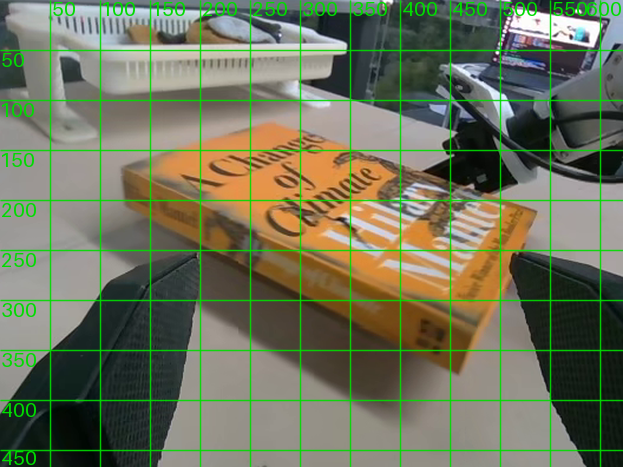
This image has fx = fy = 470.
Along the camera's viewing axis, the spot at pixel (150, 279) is 80 millimeters out.
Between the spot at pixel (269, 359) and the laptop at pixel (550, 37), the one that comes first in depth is the spot at pixel (269, 359).
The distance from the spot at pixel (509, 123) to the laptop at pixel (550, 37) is 1225 millimeters.
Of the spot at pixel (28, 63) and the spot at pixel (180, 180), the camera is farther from the spot at pixel (28, 63).
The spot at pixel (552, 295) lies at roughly 87 millimeters from the camera.
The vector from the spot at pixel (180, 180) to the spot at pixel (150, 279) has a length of 227 millimeters.
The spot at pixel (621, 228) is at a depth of 473 millimeters.
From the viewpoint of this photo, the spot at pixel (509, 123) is 368 millimeters away.
